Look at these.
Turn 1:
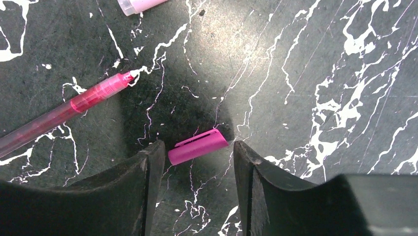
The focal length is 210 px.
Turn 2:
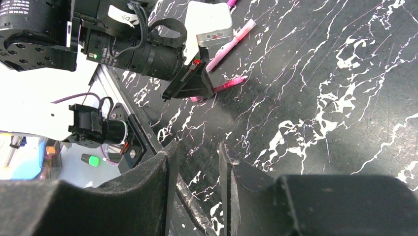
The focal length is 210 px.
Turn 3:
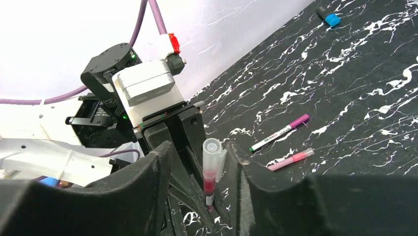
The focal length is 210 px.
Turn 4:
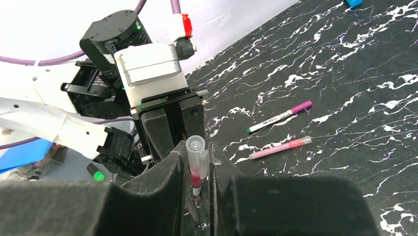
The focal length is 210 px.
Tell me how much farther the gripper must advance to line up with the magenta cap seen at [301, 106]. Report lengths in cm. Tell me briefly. Approximately 21.2 centimetres.
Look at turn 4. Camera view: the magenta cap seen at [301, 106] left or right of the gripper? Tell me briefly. Easy: right.
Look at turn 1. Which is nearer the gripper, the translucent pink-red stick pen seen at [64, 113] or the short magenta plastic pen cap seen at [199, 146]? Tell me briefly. I'd say the short magenta plastic pen cap.
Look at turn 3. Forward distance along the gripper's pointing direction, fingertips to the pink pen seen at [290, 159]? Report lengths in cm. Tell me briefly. About 12.1 centimetres, forward only.
